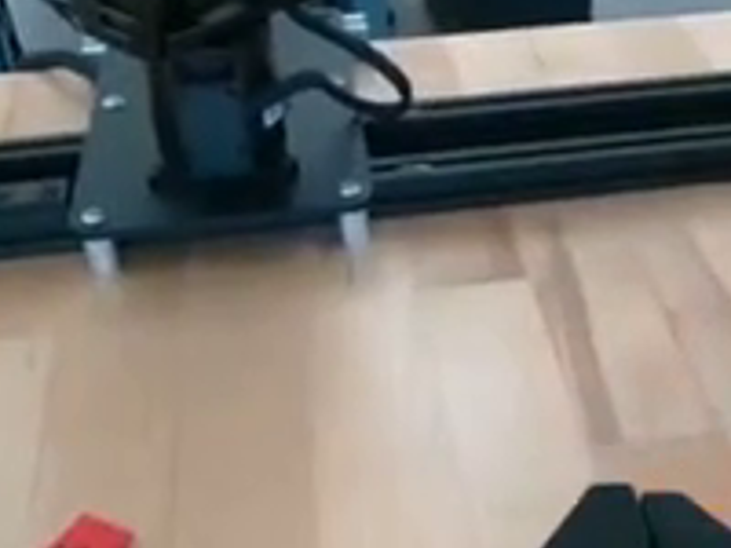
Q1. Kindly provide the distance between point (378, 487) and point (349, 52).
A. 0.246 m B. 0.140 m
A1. A. 0.246 m

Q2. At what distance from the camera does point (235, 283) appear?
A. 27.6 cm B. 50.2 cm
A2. B. 50.2 cm

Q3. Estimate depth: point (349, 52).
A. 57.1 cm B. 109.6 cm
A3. A. 57.1 cm

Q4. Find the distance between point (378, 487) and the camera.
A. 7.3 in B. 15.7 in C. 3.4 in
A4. B. 15.7 in

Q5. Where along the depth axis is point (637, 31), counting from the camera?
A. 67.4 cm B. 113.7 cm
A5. A. 67.4 cm

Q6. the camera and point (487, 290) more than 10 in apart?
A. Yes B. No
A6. A. Yes

